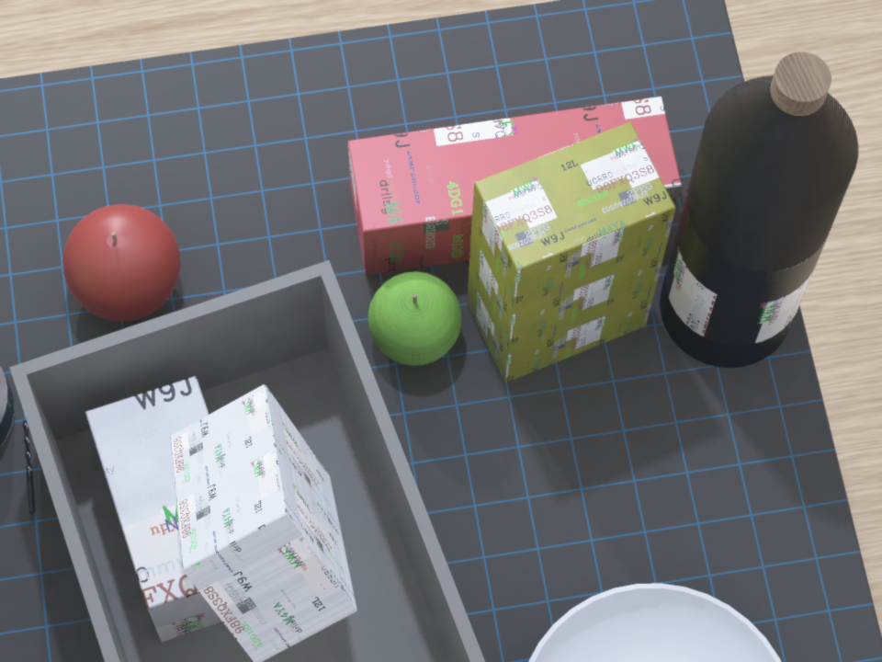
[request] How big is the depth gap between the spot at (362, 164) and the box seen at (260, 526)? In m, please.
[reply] 0.26 m
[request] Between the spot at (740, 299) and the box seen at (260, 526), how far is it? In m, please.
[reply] 0.35 m
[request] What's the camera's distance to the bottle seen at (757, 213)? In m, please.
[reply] 1.24 m
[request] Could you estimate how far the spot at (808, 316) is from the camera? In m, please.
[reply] 2.12 m
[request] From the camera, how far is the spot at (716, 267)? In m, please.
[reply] 1.32 m
